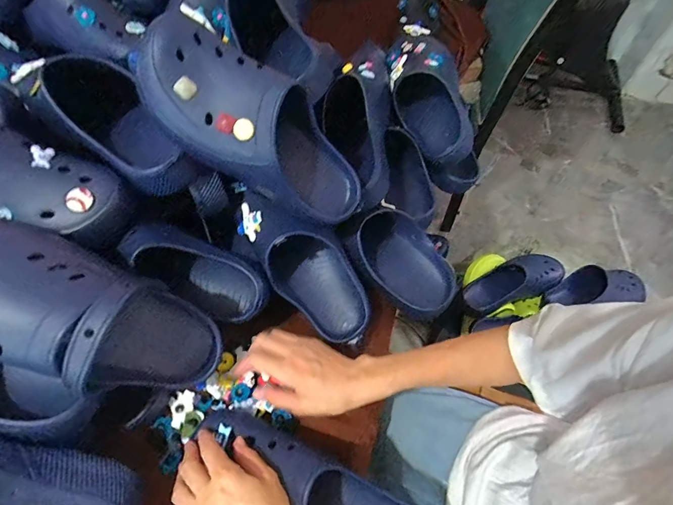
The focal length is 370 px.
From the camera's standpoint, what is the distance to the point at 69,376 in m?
0.308

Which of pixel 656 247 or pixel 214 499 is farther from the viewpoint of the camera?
pixel 656 247

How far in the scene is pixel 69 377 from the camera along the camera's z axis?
0.308m

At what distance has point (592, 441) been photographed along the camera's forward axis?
301mm

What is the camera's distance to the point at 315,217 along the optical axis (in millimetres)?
449

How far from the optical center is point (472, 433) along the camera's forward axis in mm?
523

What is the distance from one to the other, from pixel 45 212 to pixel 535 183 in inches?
63.27

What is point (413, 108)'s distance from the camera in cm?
62.4

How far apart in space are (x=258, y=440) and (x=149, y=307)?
189 mm

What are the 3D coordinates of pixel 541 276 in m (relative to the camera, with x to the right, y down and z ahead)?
(0.513, 0.060, 0.928)

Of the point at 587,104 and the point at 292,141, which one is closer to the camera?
the point at 292,141

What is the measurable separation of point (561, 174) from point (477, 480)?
1436mm

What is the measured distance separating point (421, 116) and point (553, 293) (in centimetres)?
60.0

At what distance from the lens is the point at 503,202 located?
147.4 centimetres

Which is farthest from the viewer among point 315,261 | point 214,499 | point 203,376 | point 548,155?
point 548,155

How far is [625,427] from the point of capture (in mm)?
274

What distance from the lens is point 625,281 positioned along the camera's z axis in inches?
36.75

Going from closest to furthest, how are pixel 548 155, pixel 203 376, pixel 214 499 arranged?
pixel 214 499
pixel 203 376
pixel 548 155

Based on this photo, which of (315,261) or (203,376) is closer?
(203,376)

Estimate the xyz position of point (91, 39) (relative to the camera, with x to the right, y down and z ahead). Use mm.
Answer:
(-369, -322, 559)

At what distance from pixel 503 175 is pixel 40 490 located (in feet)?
5.302

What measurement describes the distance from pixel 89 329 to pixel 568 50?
8.357 ft

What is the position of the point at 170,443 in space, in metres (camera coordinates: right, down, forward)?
(-0.206, 0.237, 0.459)
